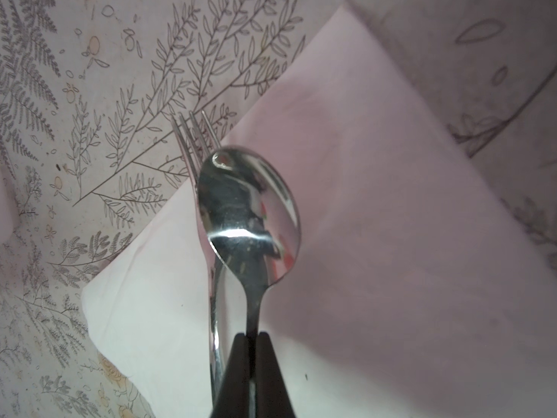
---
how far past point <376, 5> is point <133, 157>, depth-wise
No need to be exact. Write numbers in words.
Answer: five centimetres
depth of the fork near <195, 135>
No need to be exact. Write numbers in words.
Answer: ten centimetres
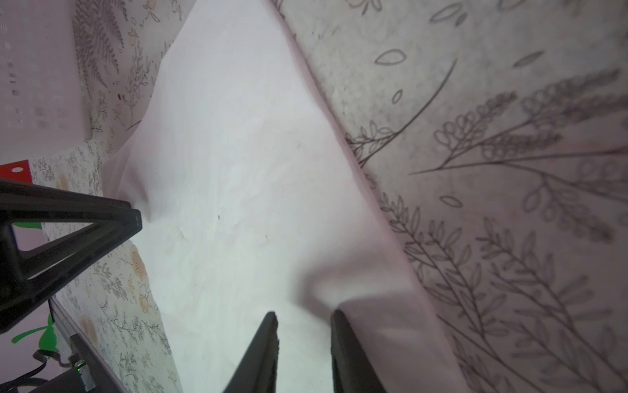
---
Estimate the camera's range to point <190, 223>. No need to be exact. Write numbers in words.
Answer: fourteen centimetres
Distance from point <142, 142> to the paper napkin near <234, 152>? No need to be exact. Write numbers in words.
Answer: ten centimetres
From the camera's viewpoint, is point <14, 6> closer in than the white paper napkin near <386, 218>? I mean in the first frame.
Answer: no
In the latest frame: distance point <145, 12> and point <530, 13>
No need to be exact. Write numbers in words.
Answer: nineteen centimetres
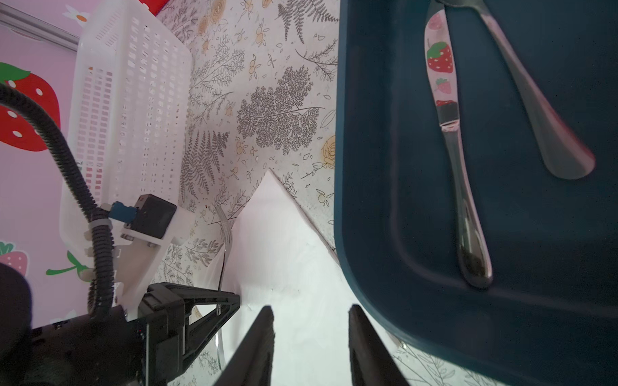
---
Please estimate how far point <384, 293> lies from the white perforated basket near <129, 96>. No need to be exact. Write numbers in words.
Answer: thirty-five centimetres
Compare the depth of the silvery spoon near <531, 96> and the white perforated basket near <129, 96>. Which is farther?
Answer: the white perforated basket
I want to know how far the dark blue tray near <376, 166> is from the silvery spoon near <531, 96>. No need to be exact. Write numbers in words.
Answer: nine centimetres
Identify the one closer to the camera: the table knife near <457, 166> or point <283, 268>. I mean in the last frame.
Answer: the table knife near <457, 166>
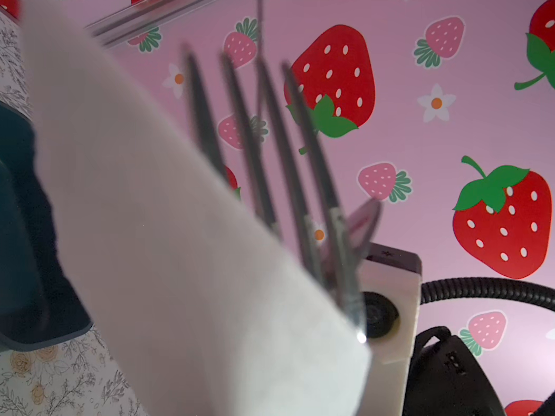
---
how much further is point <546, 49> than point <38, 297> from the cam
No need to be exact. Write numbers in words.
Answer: twenty-nine centimetres
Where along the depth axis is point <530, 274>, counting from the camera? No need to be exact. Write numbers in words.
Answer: sixty-five centimetres
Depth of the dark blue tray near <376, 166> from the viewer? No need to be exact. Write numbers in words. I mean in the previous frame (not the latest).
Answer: sixteen centimetres
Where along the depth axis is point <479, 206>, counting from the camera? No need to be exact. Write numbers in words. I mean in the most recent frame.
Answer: sixty-six centimetres
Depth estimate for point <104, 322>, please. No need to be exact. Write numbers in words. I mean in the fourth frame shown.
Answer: seven centimetres
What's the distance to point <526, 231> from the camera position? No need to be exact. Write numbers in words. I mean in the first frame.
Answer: seven centimetres
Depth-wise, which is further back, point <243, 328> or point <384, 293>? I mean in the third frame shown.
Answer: point <243, 328>
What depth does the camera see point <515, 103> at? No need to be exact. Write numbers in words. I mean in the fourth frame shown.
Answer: sixty-seven centimetres
